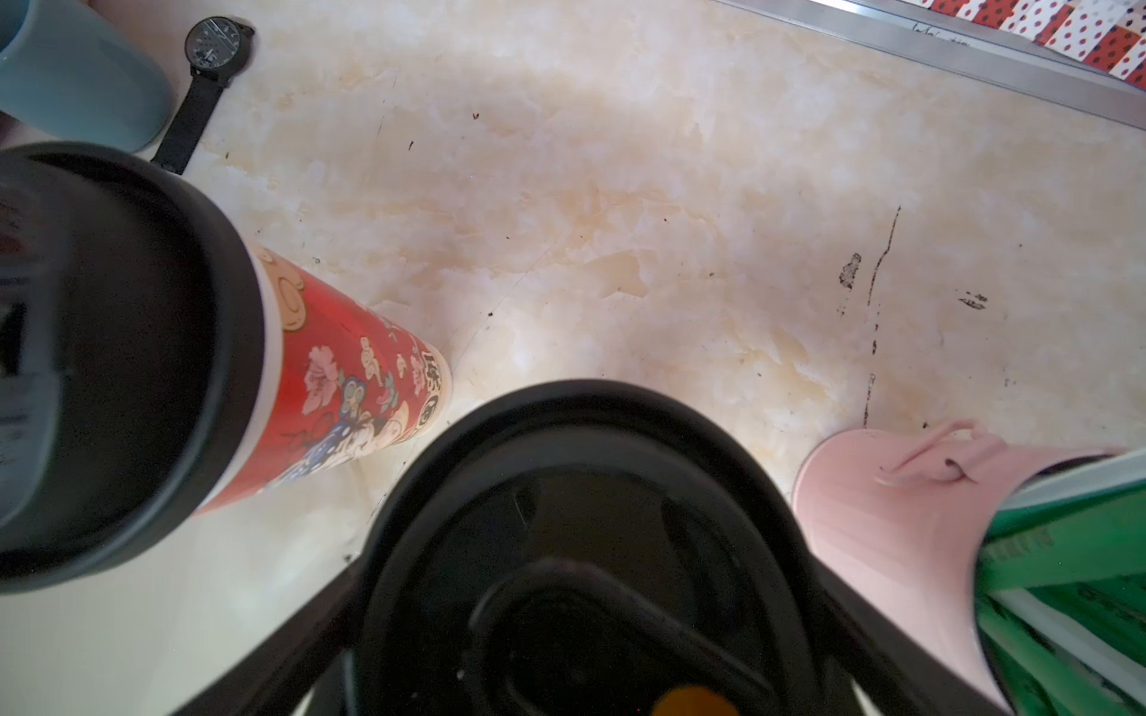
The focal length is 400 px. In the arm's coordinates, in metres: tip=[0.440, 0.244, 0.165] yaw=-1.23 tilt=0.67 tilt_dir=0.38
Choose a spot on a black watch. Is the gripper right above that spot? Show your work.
Black watch: at (216, 46)
Where the gripper would land: (585, 498)
Offset right in the picture ≈ -0.261 m
Offset up in the picture ≈ 0.281 m
Picture right, in the arm's axes = (cos(yaw), sin(yaw)) = (cos(-1.23), sin(-1.23)) = (0.334, -0.942)
Picture up, in the arm's axes = (-sin(yaw), cos(yaw)) = (0.942, 0.334)
Move = offset right × picture right + offset up × picture up = -0.261 × (0.334, -0.942) + 0.281 × (0.942, 0.334) = (0.178, 0.340) m
New position = tip + move = (0.440, 0.244) + (0.178, 0.340) = (0.618, 0.584) m
Length of the move = √(0.178² + 0.340²) = 0.384 m
Lined up (within 0.02 m)? 0.384 ≥ 0.02, so no
